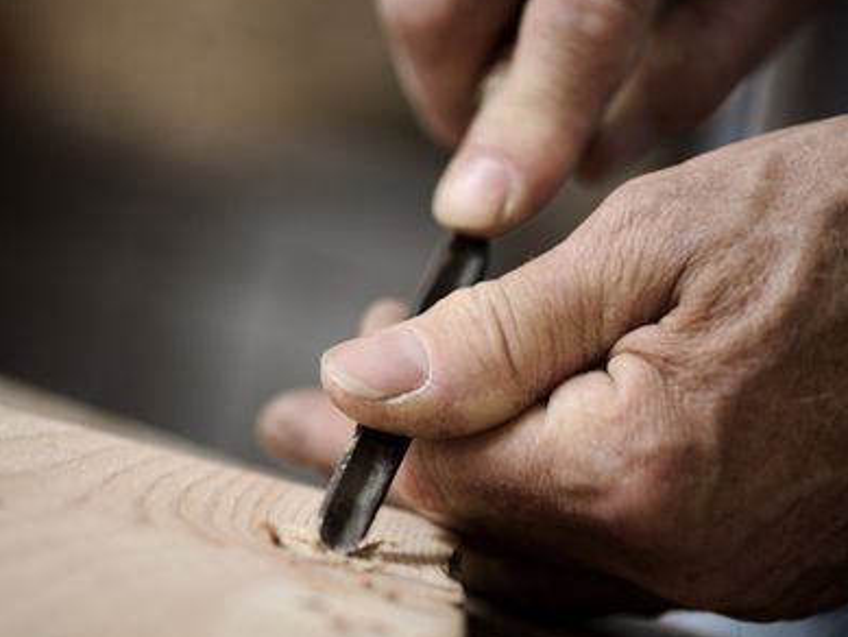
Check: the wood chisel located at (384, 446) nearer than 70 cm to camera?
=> yes
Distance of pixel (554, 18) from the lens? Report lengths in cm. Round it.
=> about 45 cm
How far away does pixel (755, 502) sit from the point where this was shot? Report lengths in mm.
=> about 356 mm
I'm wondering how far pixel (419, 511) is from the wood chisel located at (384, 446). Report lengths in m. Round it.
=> about 0.03 m
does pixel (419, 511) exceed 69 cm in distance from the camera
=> no
